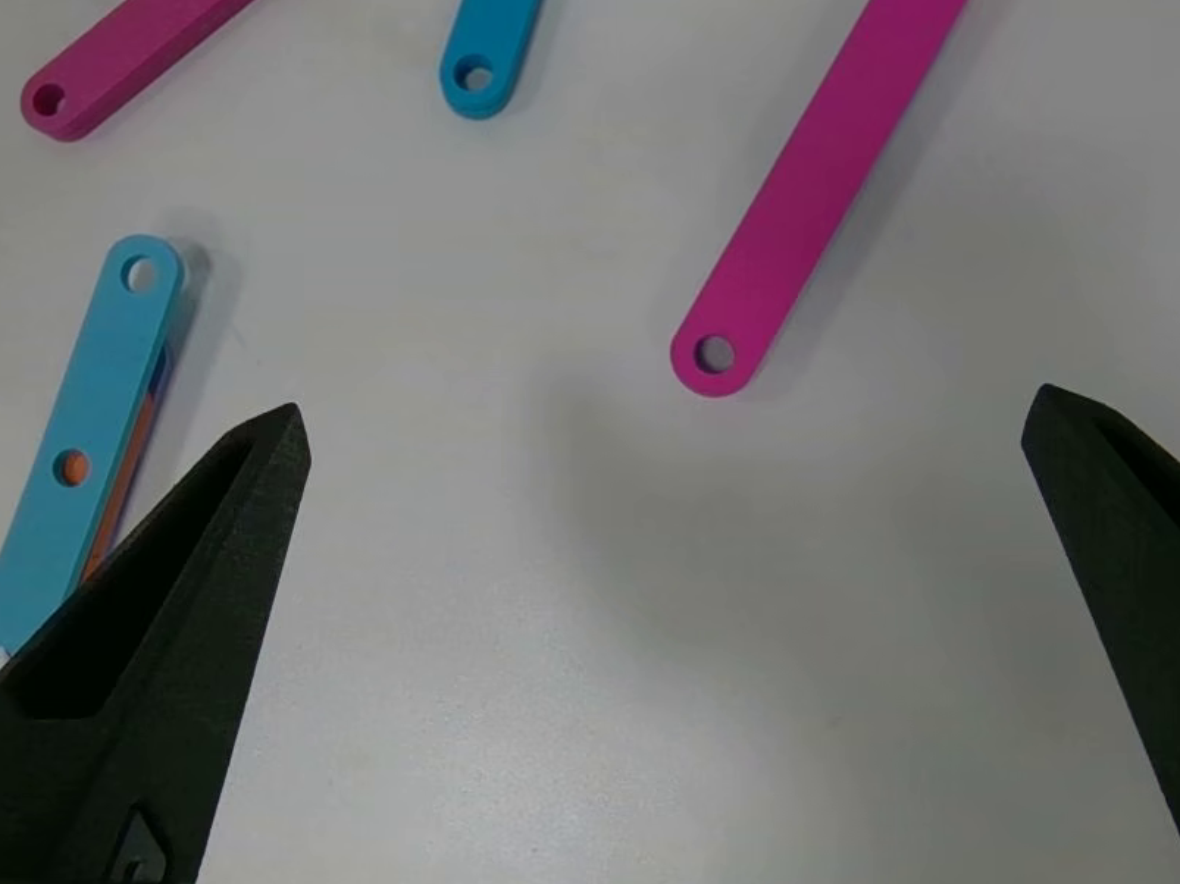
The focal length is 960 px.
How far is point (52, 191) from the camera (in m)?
0.251
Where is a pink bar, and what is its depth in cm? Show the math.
Location: (889, 50)
Edges: (794, 129), (869, 172)
Size in the image = sqrt((869 - 794)^2 + (172 - 129)^2) = 86 px
True size: about 2.0 cm
Distance = focal length * true size / size in the image = 960 * 2.0 / 86 = 22.3 cm
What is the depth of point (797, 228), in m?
0.216
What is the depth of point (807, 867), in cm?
21.0
